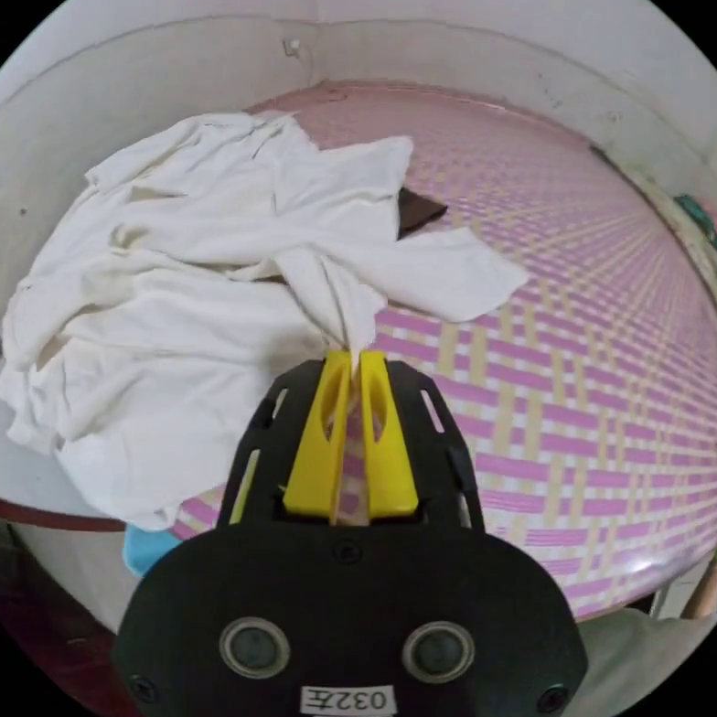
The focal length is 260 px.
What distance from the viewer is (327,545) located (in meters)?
0.05

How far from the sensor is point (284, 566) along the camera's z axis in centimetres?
4.3

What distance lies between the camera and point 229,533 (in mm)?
48

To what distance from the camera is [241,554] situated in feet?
0.14

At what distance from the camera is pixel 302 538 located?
1.94 inches

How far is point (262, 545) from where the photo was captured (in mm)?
47

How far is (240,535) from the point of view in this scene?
48mm
